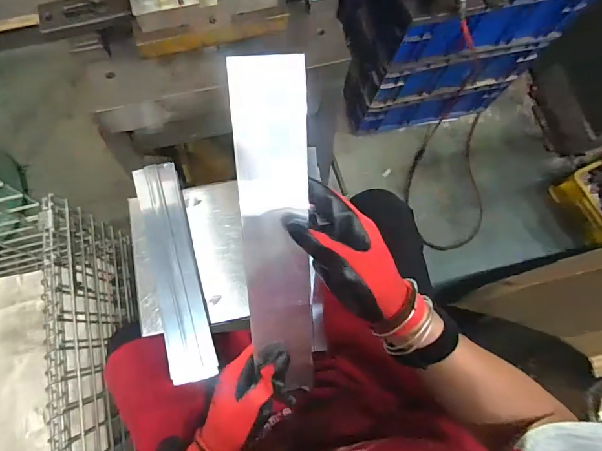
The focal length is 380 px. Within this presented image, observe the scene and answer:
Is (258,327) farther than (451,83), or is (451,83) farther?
(451,83)

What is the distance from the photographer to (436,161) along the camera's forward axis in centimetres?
123.1

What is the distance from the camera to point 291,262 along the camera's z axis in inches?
14.10

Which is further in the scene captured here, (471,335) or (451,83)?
(451,83)

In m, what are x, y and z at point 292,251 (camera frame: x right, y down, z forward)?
(-0.009, 0.023, 0.352)

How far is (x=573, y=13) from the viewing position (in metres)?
0.953

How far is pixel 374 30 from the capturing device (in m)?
0.981

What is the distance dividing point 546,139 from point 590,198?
1.041ft

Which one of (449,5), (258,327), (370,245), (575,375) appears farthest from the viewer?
(449,5)

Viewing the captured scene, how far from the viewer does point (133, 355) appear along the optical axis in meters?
0.596

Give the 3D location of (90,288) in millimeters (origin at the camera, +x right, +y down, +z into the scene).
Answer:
(-434, 129, 762)

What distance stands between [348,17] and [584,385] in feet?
3.291

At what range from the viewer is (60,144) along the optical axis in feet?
3.781

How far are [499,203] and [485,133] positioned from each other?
22.5cm

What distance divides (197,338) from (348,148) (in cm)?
87.0

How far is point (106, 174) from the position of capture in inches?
48.77

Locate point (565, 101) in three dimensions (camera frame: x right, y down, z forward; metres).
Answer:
(0.837, -0.394, 1.281)

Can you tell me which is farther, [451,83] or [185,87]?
[451,83]

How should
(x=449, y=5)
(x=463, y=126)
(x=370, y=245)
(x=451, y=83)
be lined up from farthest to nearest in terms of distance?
(x=463, y=126) → (x=451, y=83) → (x=449, y=5) → (x=370, y=245)

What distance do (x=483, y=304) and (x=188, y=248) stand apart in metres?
0.651

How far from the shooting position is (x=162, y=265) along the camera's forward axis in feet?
1.864

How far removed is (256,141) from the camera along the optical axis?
1.042 feet

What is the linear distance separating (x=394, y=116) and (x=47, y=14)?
965mm
